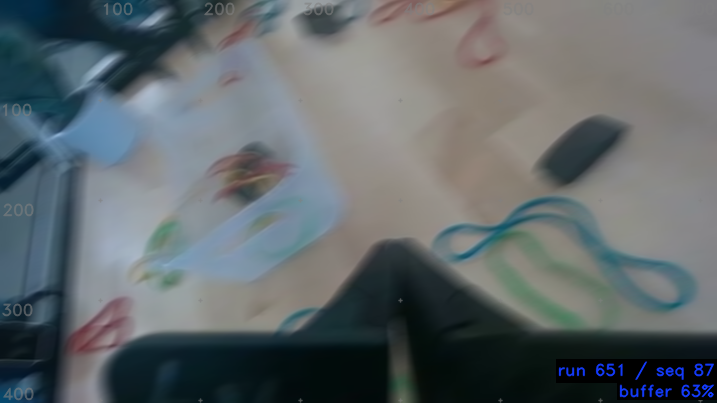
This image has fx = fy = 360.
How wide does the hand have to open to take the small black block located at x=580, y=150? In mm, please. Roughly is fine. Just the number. 25
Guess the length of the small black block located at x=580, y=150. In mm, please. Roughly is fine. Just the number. 50
